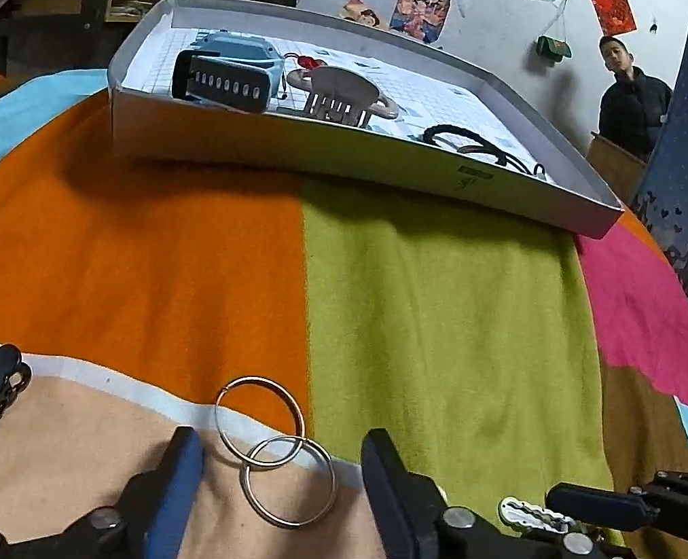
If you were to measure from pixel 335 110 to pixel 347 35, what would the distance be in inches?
9.14

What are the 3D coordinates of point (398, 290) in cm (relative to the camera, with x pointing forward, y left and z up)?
(18.6, -2.4, -0.5)

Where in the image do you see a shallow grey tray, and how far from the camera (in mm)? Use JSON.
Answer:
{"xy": [356, 168], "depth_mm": 200}

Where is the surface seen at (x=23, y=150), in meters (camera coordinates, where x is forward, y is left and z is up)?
(0.185, 0.183, 0.085)

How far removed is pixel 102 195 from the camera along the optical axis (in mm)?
164

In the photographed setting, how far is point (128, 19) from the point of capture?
91.3 centimetres

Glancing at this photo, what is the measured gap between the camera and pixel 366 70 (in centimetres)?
34.5

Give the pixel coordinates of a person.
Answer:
(635, 98)

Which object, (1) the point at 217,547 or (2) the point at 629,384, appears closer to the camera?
(1) the point at 217,547

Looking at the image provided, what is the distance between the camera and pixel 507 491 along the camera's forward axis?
159 mm

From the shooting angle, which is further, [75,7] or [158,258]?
[75,7]

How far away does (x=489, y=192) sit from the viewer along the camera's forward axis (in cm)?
22.8

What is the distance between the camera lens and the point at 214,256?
0.527 ft

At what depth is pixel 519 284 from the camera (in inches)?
9.38

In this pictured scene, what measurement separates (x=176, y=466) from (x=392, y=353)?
98mm

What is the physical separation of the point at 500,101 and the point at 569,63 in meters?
2.217

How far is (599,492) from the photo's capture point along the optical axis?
0.140 m

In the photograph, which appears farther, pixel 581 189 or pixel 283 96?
pixel 581 189

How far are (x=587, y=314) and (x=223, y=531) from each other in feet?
0.848
